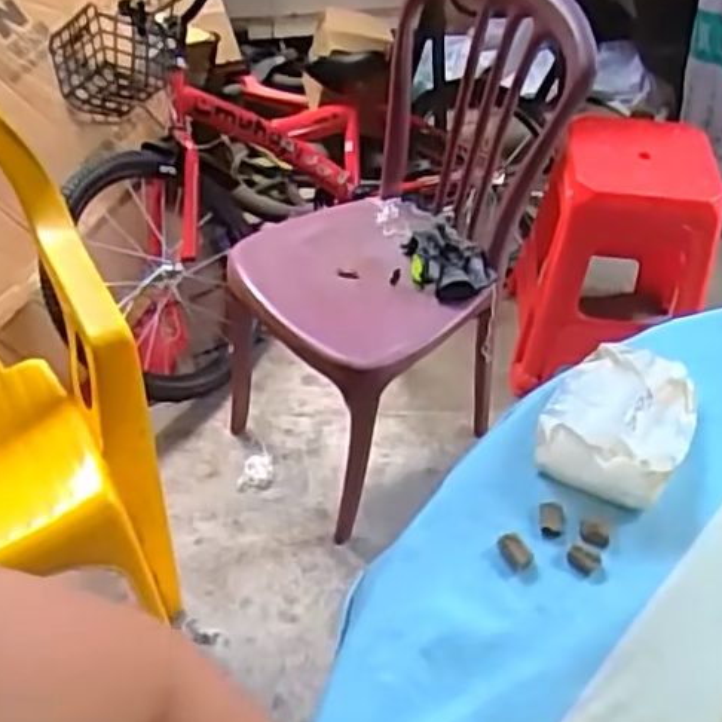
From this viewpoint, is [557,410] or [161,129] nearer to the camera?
[557,410]

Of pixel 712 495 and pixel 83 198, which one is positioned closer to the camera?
pixel 712 495

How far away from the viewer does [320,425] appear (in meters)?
1.915

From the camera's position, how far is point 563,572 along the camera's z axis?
0.639 metres

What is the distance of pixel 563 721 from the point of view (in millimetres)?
561

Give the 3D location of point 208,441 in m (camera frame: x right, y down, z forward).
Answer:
(-0.309, 0.165, 1.881)

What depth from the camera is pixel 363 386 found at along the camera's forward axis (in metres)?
1.466

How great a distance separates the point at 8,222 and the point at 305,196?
0.897 metres

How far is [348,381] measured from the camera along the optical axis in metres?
1.456

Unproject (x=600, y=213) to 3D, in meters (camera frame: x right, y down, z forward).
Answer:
(0.472, -0.290, 1.704)

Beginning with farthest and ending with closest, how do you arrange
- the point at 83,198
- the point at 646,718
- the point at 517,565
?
the point at 83,198, the point at 517,565, the point at 646,718

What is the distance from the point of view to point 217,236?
2.134 meters

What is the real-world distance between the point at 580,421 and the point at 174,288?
1.386 m

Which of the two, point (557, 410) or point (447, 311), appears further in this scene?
point (447, 311)

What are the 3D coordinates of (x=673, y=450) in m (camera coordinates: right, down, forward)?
(0.246, 0.071, 0.684)

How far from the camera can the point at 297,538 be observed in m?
1.696

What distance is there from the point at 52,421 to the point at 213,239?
0.863m

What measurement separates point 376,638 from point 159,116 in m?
1.592

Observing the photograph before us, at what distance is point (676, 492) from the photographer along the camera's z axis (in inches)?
27.31

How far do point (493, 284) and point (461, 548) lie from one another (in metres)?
0.909

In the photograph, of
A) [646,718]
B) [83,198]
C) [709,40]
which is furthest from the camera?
[709,40]

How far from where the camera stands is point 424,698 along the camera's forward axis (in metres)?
0.575

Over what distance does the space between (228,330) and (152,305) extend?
17.5cm
